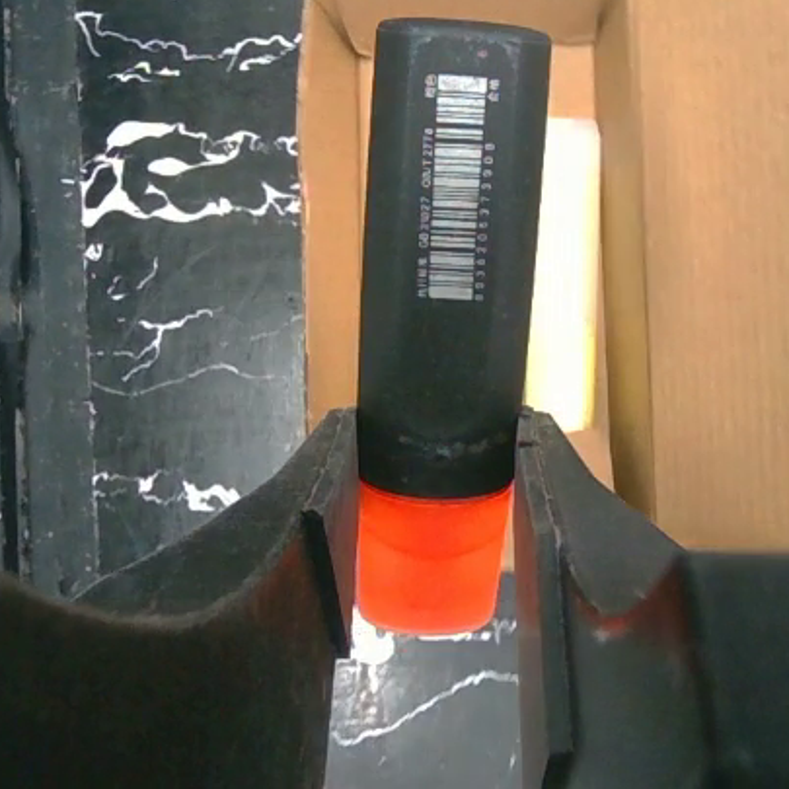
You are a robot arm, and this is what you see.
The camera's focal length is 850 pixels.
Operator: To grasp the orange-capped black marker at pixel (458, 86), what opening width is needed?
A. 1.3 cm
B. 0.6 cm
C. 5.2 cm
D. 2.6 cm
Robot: D
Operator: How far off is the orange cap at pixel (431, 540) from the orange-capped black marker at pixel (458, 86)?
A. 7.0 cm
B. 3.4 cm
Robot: A
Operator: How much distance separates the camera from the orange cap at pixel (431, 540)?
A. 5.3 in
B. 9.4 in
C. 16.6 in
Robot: A
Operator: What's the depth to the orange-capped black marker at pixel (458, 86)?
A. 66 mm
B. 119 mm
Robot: B
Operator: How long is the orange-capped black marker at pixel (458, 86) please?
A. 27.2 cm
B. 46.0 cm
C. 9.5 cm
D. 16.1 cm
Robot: C
